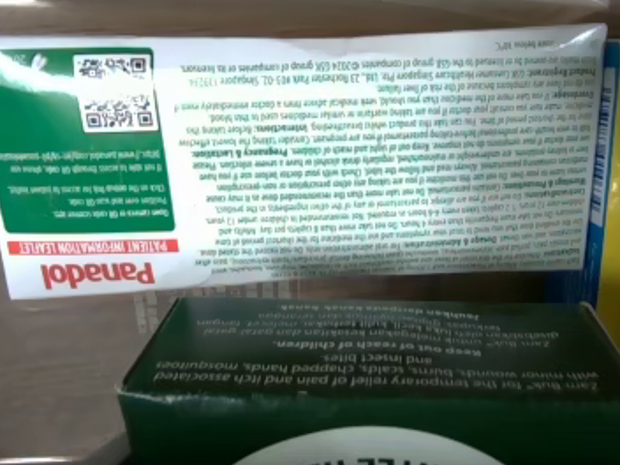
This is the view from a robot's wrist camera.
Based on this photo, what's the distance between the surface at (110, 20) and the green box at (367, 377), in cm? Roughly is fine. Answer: about 11 cm
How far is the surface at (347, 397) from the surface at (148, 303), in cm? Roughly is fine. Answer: about 10 cm
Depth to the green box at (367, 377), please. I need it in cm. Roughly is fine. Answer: about 7 cm
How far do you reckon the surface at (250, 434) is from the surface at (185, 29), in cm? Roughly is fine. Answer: about 10 cm
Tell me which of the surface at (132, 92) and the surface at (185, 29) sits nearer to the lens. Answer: the surface at (132, 92)
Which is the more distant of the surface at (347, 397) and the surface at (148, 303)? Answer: the surface at (148, 303)
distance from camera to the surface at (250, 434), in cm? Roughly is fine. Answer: about 7 cm
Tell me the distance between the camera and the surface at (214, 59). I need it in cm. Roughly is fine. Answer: about 11 cm
